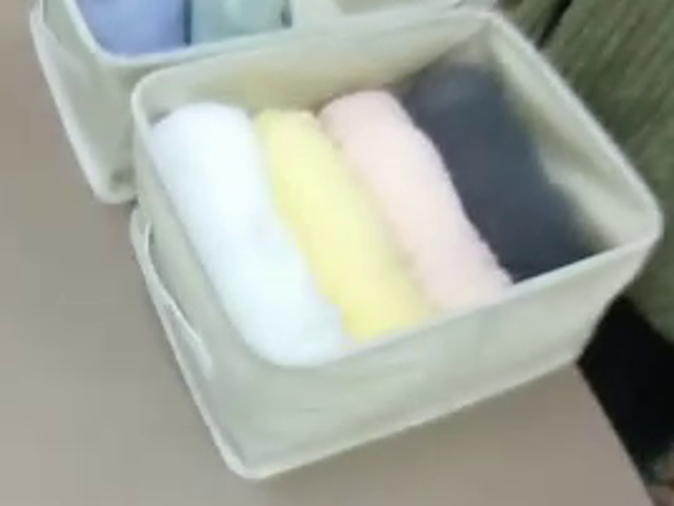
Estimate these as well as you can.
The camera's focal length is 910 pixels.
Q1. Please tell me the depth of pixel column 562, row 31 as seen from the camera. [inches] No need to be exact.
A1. 27

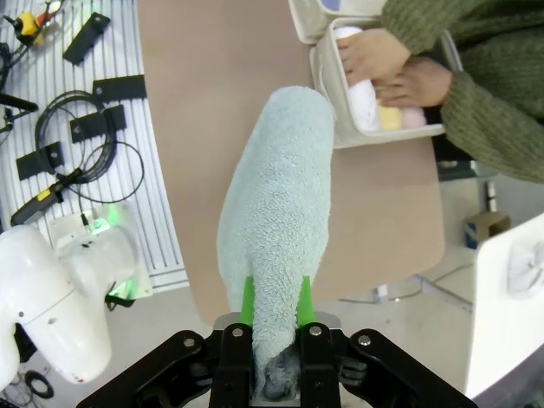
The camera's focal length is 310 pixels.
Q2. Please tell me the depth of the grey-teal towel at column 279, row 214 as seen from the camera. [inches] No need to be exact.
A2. 6

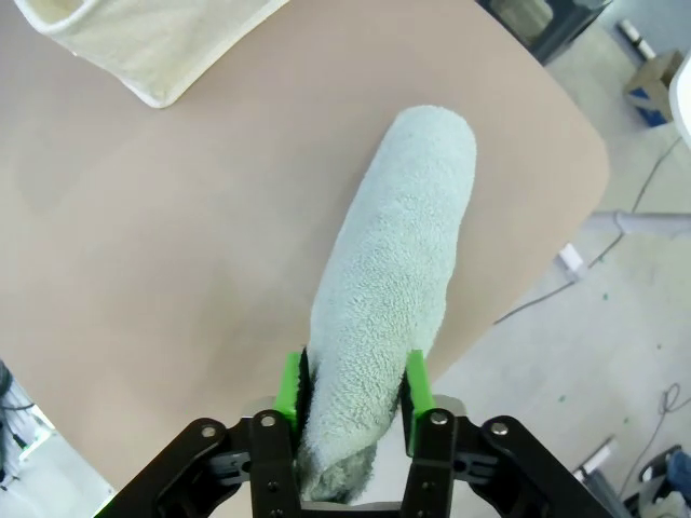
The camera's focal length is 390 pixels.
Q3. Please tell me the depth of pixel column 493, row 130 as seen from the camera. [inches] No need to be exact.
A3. 11

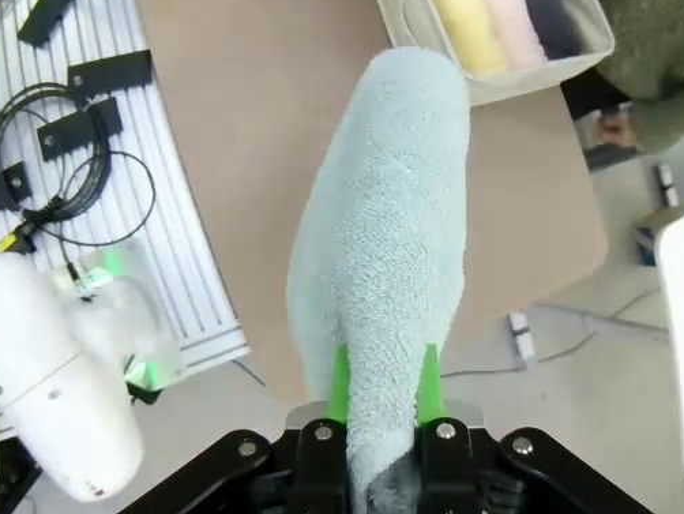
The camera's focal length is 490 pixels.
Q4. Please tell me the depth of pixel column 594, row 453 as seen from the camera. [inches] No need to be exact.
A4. 73

